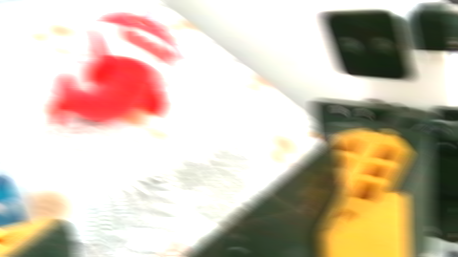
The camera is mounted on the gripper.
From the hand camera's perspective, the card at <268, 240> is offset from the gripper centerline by 3.6cm down.
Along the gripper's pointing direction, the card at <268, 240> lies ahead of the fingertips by 3.3cm.
